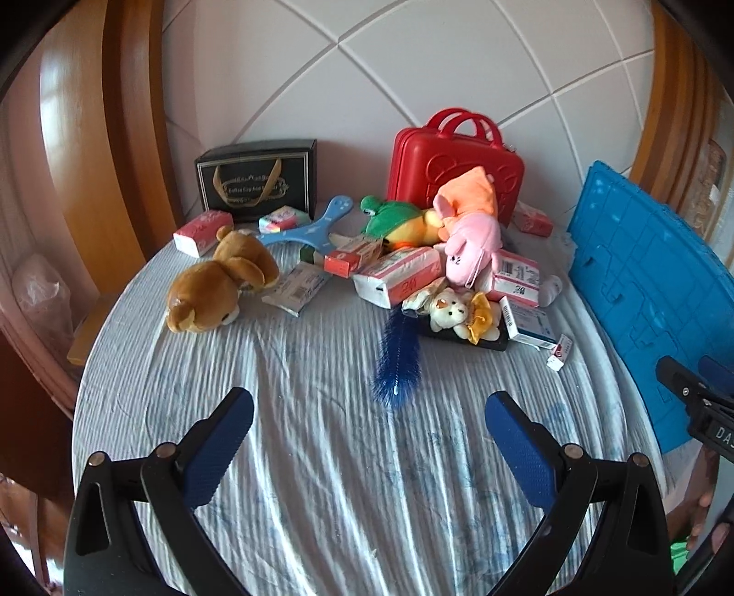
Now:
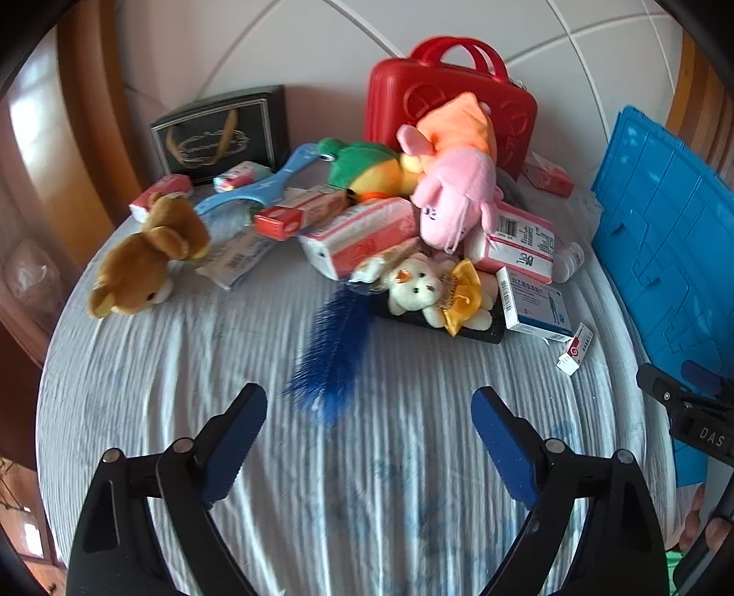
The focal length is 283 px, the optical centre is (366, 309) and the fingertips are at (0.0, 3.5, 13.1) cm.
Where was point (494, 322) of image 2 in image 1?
[501, 334]
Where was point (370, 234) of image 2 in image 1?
[413, 275]
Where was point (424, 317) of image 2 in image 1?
[454, 332]
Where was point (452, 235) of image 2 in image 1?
[471, 275]
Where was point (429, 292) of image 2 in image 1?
[460, 314]
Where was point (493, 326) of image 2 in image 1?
[500, 337]
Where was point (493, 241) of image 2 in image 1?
[497, 278]
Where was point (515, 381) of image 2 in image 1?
[518, 376]
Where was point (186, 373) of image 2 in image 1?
[267, 382]
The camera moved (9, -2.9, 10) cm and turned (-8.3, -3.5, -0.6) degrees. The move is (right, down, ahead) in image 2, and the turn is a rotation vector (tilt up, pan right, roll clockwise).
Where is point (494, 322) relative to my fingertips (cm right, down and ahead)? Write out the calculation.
Match in image 1: (501, 334)
Lens distortion: too large to triangulate
Depth by eye ~ 28.4 cm
Right of the camera ~ 13.9 cm
Down from the camera ~ 1.3 cm
From the fingertips = (right, down, depth) - fingertips = (13.9, 1.3, 28.4) - (0.0, 3.5, 13.1) = (13.9, -2.2, 15.3) cm
Between the fingers? no
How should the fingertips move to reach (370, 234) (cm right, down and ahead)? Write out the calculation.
Match in image 1: (413, 275)
Lens distortion: small
Corrected for the turn = (413, 275) rotated by (8.3, 3.5, 0.6) degrees = (433, 232)
Shift in x = 433 - 370 = 63 px
Pixels from centre = 433 - 366 = 67 px
Depth = (focal length * move right - pixels from centre * move ahead) / shift = (283 * 9 - 67 * 10) / 63 = (2547 - 670) / 63 = 1877 / 63 = 29.8 cm
Right of the camera ~ 0.5 cm
Down from the camera ~ -8.1 cm
From the fingertips = (right, down, depth) - fingertips = (0.5, -8.1, 29.8) - (0.0, 3.5, 13.1) = (0.5, -11.6, 16.7) cm
Between the fingers? no
